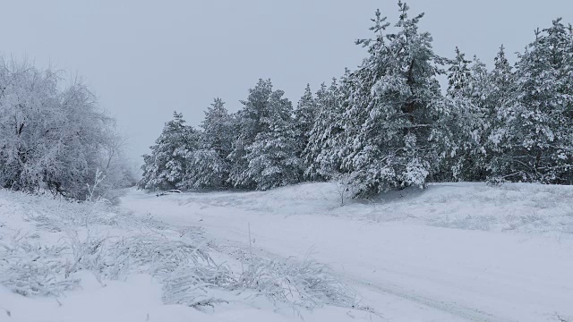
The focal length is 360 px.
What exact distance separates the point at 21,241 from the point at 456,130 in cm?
2004

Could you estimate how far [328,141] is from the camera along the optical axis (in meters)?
25.1

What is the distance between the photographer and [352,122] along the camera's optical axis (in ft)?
70.6

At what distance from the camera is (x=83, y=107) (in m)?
18.6

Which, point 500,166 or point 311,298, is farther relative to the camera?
point 500,166

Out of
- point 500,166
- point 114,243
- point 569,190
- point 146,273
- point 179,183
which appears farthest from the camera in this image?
point 179,183

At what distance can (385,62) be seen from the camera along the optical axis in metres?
20.5

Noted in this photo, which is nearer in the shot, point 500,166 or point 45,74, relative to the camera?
point 45,74

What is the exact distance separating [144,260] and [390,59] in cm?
1882

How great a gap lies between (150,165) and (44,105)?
33115 millimetres

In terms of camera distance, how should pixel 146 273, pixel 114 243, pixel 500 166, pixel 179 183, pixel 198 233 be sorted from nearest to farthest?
1. pixel 146 273
2. pixel 114 243
3. pixel 198 233
4. pixel 500 166
5. pixel 179 183

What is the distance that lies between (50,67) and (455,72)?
30.3 metres

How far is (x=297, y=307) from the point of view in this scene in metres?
3.98

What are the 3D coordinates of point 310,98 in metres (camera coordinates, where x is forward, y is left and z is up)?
(41.41, -2.73, 7.17)

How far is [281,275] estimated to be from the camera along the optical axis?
460cm

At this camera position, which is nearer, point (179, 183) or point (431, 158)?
point (431, 158)

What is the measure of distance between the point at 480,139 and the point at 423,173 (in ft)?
29.5

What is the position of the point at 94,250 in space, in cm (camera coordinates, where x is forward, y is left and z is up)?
(432, 231, -108)

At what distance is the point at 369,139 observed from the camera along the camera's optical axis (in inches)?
803

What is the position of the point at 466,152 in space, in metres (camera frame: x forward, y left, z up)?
(26.41, -13.20, 0.63)

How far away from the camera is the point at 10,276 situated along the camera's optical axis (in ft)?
10.2

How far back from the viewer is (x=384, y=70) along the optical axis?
68.0ft

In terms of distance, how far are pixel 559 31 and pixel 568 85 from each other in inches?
146
